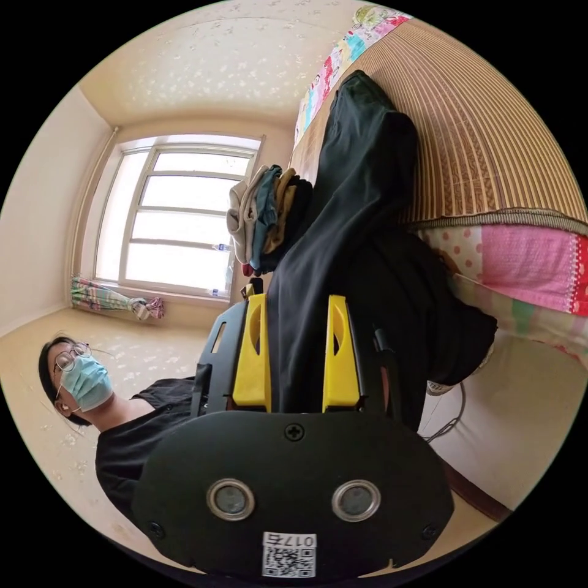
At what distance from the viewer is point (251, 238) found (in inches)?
20.97

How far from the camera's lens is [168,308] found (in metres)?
1.431

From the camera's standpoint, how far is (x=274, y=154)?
4.540 feet

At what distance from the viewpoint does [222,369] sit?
0.069 metres

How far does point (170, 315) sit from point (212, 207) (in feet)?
3.894

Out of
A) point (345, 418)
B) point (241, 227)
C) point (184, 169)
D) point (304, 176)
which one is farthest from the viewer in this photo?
point (184, 169)

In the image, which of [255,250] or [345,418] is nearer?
[345,418]

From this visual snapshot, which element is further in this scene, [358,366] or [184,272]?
[184,272]

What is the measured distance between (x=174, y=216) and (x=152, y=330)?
1.205m

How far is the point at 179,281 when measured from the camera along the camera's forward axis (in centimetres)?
157.5

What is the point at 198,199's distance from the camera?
149.8 centimetres

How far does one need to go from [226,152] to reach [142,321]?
6.765 feet

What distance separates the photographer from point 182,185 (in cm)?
142.0

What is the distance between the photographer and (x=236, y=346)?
0.079 meters

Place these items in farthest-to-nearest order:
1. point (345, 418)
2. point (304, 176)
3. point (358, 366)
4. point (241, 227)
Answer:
point (304, 176), point (241, 227), point (358, 366), point (345, 418)

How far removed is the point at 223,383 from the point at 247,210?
52.5 centimetres

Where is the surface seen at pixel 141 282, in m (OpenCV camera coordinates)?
(-1.686, -0.194, 1.441)

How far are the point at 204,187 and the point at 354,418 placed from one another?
2.164 meters

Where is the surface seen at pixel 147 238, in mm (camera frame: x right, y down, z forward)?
(-1634, -680, 1422)

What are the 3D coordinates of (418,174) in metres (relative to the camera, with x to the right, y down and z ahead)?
(0.165, -0.167, 0.155)

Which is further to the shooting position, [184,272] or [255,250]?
[184,272]

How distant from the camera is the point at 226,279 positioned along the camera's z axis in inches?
65.62
